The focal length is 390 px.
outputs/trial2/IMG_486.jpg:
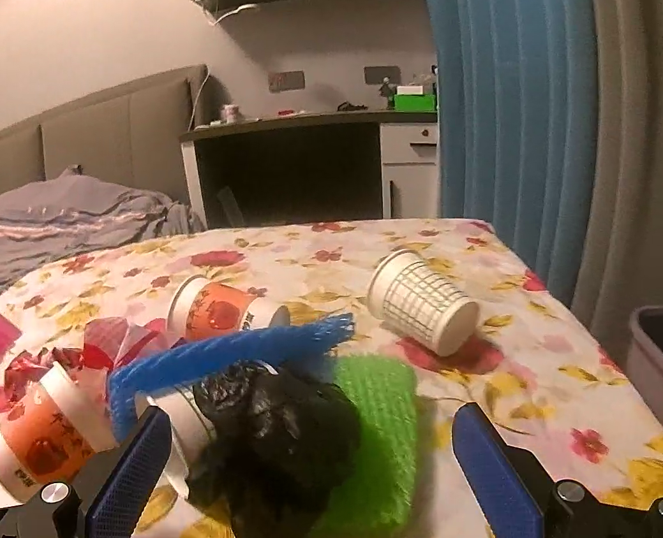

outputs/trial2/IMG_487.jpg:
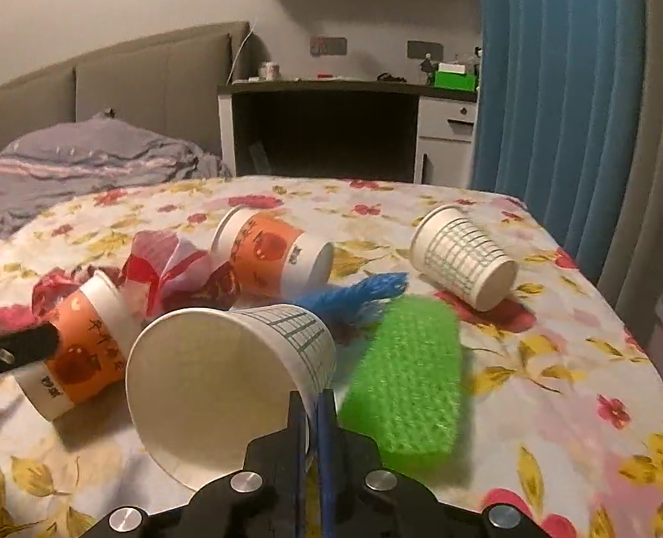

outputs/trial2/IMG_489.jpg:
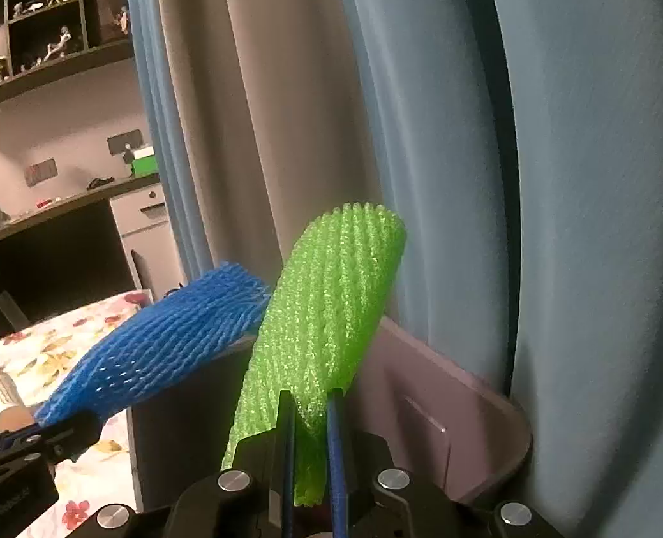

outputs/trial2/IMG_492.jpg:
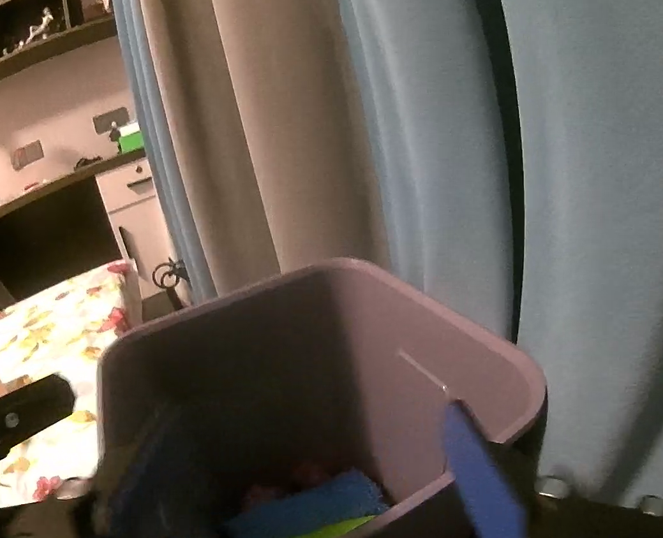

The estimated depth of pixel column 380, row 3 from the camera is 19.3 cm.
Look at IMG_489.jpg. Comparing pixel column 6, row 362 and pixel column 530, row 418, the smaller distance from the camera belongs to pixel column 530, row 418.
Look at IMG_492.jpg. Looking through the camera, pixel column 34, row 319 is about 45.8 cm away.
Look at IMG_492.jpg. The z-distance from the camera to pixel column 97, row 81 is 151.8 cm.
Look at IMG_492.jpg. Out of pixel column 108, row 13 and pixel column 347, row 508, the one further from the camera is pixel column 108, row 13.
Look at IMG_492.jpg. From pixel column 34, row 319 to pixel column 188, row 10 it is 46.8 cm.
